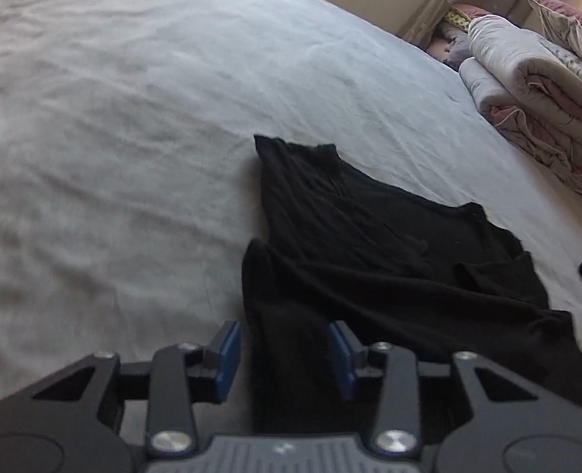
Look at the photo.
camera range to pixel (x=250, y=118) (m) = 0.347
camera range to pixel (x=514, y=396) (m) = 0.073
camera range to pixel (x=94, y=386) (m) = 0.072
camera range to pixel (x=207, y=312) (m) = 0.193
